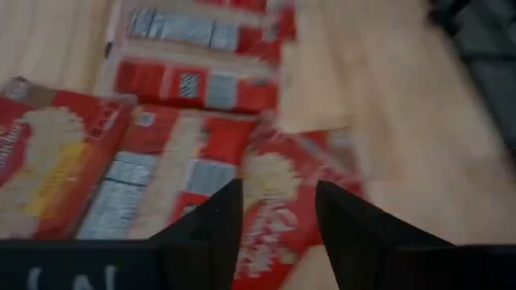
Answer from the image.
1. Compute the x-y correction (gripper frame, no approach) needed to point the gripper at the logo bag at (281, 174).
0.010 metres to the right, then 0.051 metres down
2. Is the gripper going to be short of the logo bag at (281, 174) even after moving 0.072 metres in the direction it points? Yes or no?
yes
